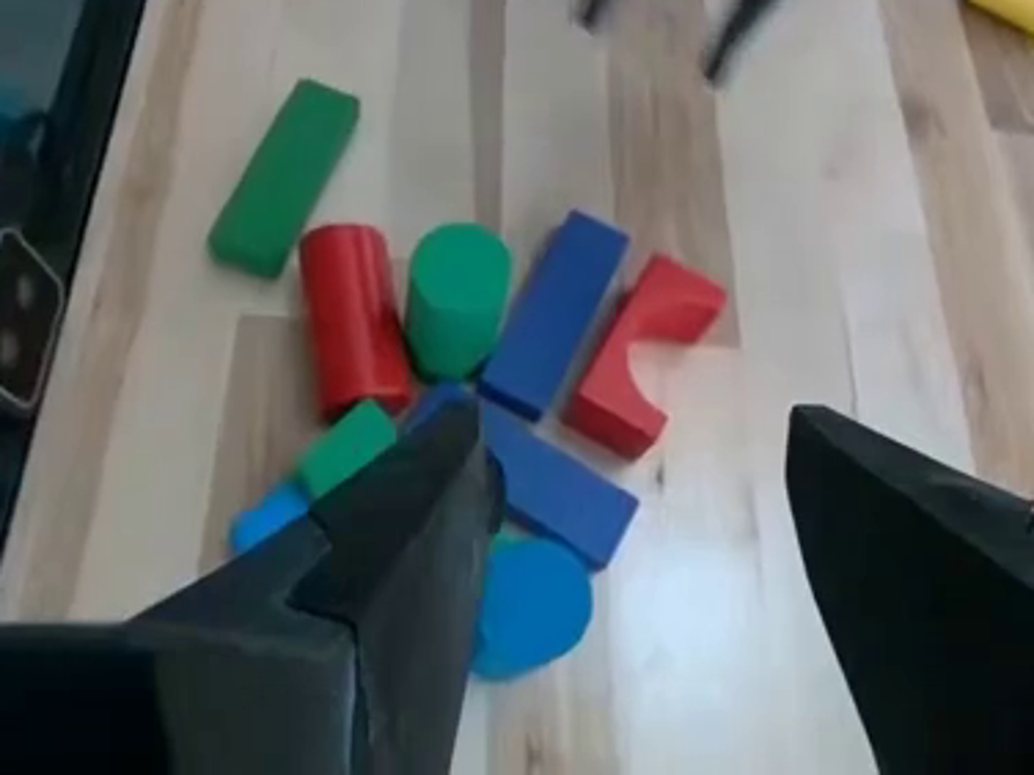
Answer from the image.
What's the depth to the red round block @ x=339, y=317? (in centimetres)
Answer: Looks like 27.8 cm.
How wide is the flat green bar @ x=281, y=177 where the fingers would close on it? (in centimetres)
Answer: That'd be about 2.5 cm.
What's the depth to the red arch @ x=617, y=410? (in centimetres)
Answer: About 27.8 cm.
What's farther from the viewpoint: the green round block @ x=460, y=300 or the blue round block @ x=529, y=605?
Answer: The green round block lies farther out.
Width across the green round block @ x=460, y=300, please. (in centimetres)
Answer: About 2.8 cm.
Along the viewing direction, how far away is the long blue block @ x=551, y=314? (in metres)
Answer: Its depth is about 0.305 m.
